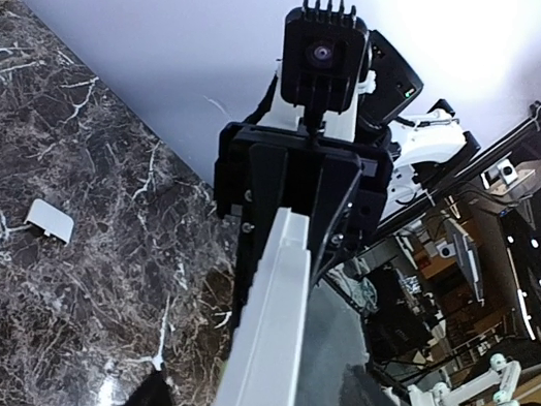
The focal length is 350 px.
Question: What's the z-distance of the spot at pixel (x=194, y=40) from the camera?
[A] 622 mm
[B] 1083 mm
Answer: [A] 622 mm

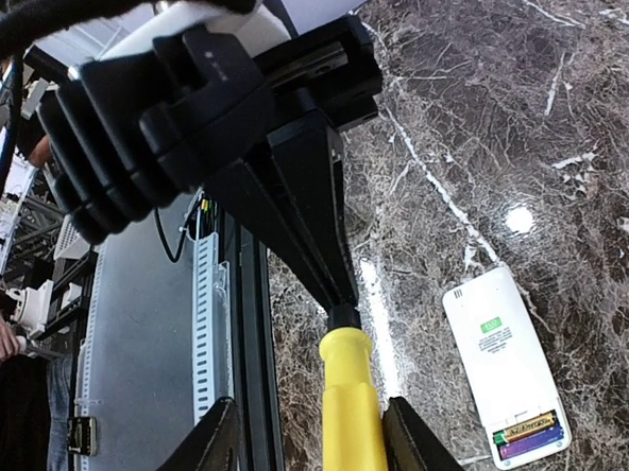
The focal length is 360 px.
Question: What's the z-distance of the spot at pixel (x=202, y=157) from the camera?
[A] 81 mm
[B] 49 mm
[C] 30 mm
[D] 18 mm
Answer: [B] 49 mm

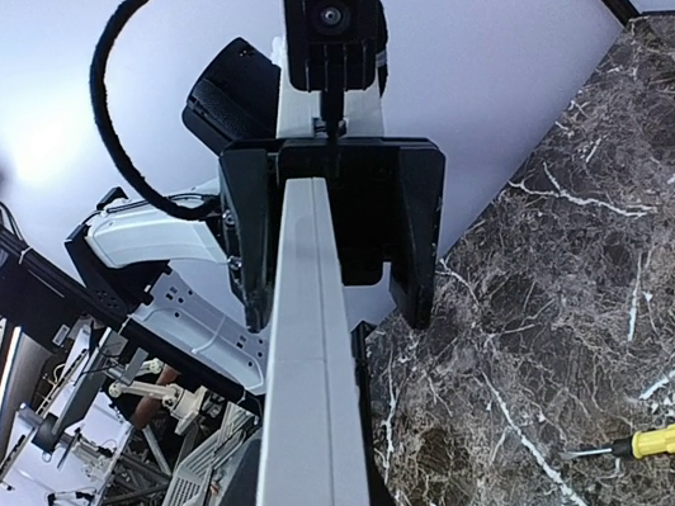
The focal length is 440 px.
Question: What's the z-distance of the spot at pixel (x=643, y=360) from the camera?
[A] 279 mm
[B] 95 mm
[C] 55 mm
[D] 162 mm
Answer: [A] 279 mm

